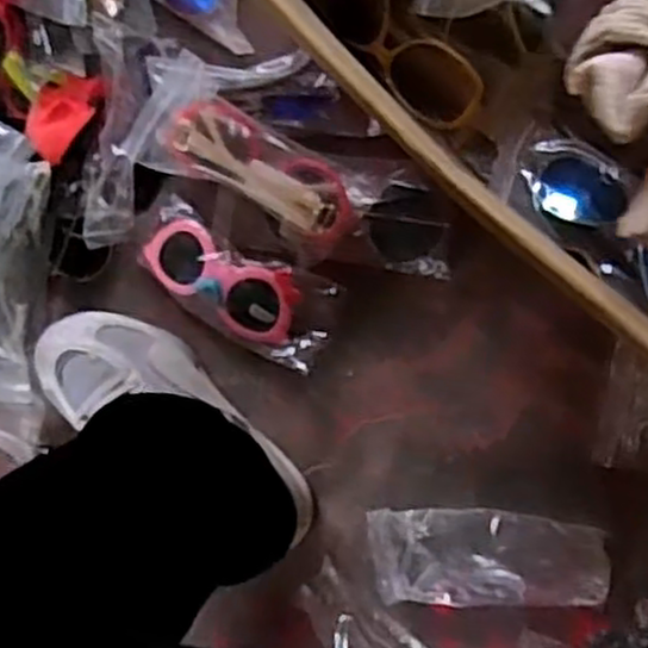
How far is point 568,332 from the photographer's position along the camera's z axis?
646mm

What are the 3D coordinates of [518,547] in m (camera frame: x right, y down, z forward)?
(0.143, 0.164, 0.647)

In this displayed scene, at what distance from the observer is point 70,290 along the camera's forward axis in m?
0.738

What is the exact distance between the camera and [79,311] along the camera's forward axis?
737mm

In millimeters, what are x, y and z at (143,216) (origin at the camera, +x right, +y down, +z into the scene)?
(-141, -85, 712)

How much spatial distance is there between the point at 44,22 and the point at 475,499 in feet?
1.593

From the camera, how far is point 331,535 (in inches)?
27.43

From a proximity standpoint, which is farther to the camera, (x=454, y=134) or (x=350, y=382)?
(x=350, y=382)

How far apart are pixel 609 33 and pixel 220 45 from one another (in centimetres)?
36.8

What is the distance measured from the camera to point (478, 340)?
66.7 centimetres

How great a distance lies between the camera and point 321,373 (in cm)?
69.2

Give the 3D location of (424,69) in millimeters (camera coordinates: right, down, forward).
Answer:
(70, -176, 607)

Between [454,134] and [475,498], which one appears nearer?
[454,134]

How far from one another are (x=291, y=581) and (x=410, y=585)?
0.114m

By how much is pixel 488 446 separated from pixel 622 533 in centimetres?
11.4

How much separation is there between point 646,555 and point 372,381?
0.236 meters

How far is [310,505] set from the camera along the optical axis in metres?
0.685

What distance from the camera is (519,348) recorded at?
660 mm

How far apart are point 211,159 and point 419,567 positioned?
0.336 m

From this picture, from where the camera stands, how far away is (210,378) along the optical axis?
0.713 metres
